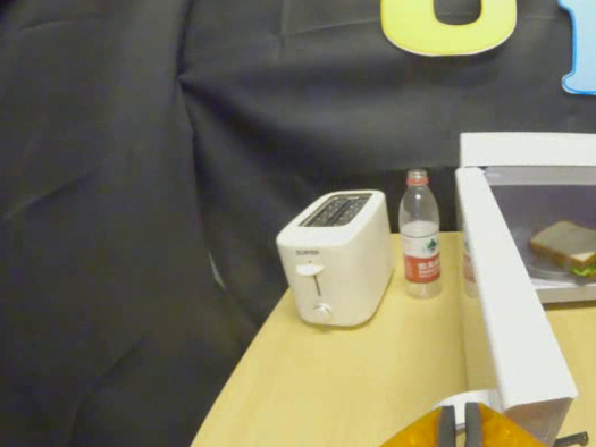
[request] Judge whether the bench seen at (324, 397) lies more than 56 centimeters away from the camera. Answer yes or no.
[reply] No.
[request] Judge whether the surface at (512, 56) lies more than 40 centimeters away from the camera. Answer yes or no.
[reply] Yes.
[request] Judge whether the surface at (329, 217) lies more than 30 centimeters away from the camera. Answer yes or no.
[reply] Yes.
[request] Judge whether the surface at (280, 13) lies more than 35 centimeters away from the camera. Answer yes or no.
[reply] Yes.
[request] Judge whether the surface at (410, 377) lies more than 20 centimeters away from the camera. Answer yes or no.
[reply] Yes.
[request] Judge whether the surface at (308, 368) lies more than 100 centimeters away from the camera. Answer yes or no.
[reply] No.
